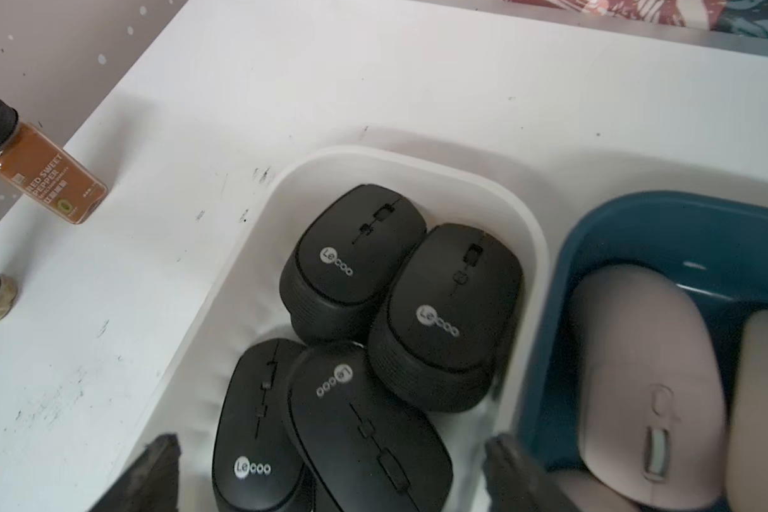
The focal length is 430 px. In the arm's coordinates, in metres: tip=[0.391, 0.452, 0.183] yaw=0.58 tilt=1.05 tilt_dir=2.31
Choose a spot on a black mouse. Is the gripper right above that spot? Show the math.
Black mouse: pixel (444, 324)
Where the gripper would land: (401, 479)
Offset right in the image ~ 0.027 m
Offset up in the image ~ 0.058 m
Image right, in the arm's axes = (cos(yaw), sin(yaw)) = (cos(0.58), sin(0.58)) = (0.836, 0.548)
Image up, in the arm's axes = (-sin(yaw), cos(yaw)) = (-0.548, 0.836)
Move = offset right * image right + offset up * image up = 0.027 * (0.836, 0.548) + 0.058 * (-0.548, 0.836) = (-0.009, 0.063) m
New position = tip + move = (0.391, 0.452) + (-0.009, 0.063) = (0.382, 0.515) m
Distance to move = sqrt((-0.009)**2 + 0.063**2) = 0.064 m
Lined up (within 0.02 m)? 0.064 >= 0.02, so no
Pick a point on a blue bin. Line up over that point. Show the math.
Blue bin: pixel (751, 258)
Where the gripper would land: (401, 479)
Offset right in the image ~ 0.174 m
Offset up in the image ~ 0.085 m
Image right, in the arm's axes = (cos(yaw), sin(yaw)) = (cos(0.58), sin(0.58)) = (0.836, 0.548)
Image up, in the arm's axes = (-sin(yaw), cos(yaw)) = (-0.548, 0.836)
Move = offset right * image right + offset up * image up = 0.174 * (0.836, 0.548) + 0.085 * (-0.548, 0.836) = (0.099, 0.166) m
New position = tip + move = (0.391, 0.452) + (0.099, 0.166) = (0.490, 0.618) m
Distance to move = sqrt(0.099**2 + 0.166**2) = 0.193 m
Lined up to begin with (within 0.02 m)? 0.193 >= 0.02, so no
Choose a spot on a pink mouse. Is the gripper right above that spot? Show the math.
Pink mouse: pixel (654, 419)
Where the gripper would land: (401, 479)
Offset right in the image ~ 0.112 m
Offset up in the image ~ 0.021 m
Image right, in the arm's axes = (cos(yaw), sin(yaw)) = (cos(0.58), sin(0.58)) = (0.836, 0.548)
Image up, in the arm's axes = (-sin(yaw), cos(yaw)) = (-0.548, 0.836)
Move = offset right * image right + offset up * image up = 0.112 * (0.836, 0.548) + 0.021 * (-0.548, 0.836) = (0.082, 0.079) m
New position = tip + move = (0.391, 0.452) + (0.082, 0.079) = (0.473, 0.531) m
Distance to move = sqrt(0.082**2 + 0.079**2) = 0.114 m
Lined up (within 0.02 m)? 0.114 >= 0.02, so no
